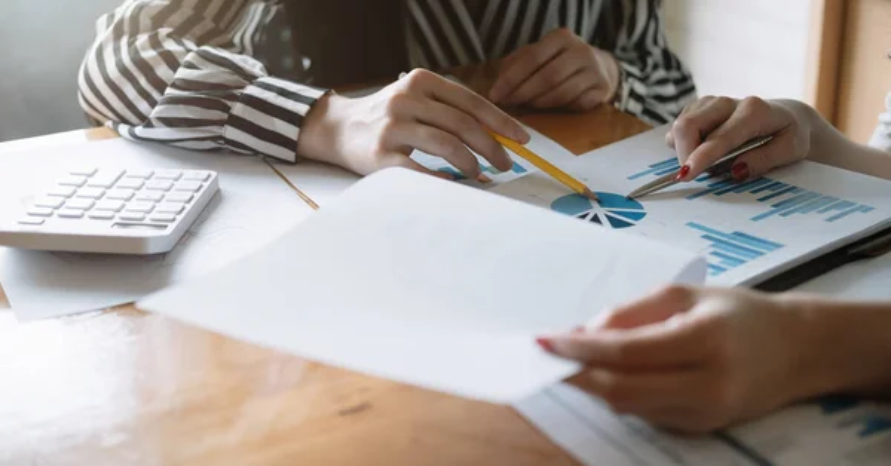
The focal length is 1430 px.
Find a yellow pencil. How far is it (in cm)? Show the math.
Location: (545, 166)
Edge pixels: (490, 131), (596, 198)
Apparent span = sqrt((596 - 490)**2 + (198 - 131)**2) = 125 px
True span ~ 8.5 cm
Distance from the camera = focal length * true span / apparent span = 1430 * 8.5 / 125 = 97.2 cm
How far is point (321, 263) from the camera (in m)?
0.773
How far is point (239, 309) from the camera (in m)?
0.732
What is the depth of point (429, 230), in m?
0.802
